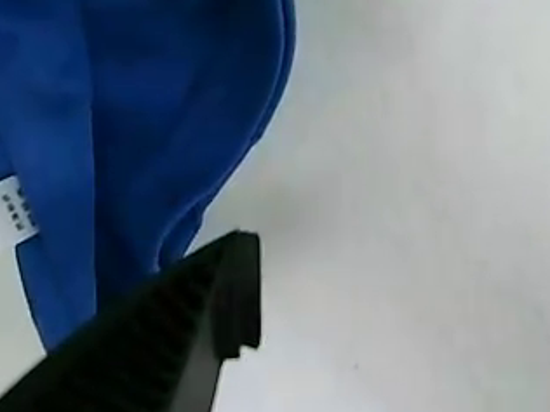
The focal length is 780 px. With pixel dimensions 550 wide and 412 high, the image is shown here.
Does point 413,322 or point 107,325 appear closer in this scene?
point 107,325

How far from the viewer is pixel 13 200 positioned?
0.546 ft

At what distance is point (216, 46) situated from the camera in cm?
16.6

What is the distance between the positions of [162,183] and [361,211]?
45mm

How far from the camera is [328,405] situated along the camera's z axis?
195 millimetres

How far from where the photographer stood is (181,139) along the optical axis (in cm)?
17.5

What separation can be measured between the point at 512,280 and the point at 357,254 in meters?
0.035

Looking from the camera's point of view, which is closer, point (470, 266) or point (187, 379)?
point (187, 379)

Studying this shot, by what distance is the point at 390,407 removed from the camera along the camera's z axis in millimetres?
192

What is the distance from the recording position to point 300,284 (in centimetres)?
18.7

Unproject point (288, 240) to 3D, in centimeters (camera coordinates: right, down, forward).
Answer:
(0.3, 0.8, 18.5)

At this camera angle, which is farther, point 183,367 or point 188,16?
point 188,16

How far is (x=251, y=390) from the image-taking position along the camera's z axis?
0.199 meters

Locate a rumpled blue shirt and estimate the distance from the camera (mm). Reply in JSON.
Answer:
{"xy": [86, 26], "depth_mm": 171}

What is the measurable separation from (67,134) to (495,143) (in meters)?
0.092

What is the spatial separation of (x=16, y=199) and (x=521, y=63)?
0.359 ft

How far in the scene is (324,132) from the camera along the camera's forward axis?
0.574 feet

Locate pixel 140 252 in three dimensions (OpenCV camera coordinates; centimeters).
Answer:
(-2.9, 1.0, 17.4)
